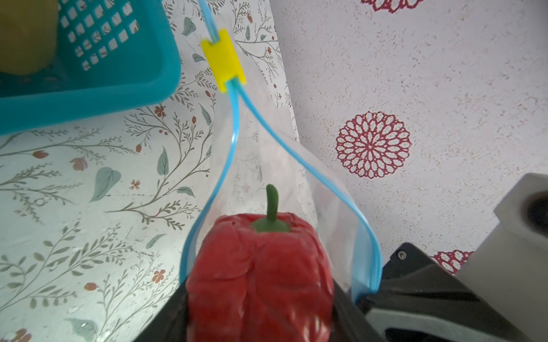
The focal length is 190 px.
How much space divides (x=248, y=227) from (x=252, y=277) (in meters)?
0.019

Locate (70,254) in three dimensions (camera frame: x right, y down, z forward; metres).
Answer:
(-0.163, 0.070, 0.166)

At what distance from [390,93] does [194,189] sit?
478mm

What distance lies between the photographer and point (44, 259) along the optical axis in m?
0.154

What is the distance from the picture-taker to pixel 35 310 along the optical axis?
149mm

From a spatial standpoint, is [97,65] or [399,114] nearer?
[97,65]

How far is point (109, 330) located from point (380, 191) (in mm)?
608

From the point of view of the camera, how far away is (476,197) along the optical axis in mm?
426

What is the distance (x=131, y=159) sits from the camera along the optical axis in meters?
0.209

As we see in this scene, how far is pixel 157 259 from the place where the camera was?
223mm

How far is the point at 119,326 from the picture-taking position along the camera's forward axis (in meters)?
0.191

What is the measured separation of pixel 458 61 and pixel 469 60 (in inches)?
0.59

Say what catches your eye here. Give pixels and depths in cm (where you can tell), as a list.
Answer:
- teal plastic mesh basket [88, 103]
- red plastic toy pepper [260, 275]: 6.8 cm

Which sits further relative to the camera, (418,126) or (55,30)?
(418,126)

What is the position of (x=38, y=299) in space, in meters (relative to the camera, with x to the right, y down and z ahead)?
(-0.173, 0.097, 0.151)

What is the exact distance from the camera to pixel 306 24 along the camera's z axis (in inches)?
19.20

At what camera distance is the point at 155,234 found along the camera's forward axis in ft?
0.733

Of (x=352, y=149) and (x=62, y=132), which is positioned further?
(x=352, y=149)
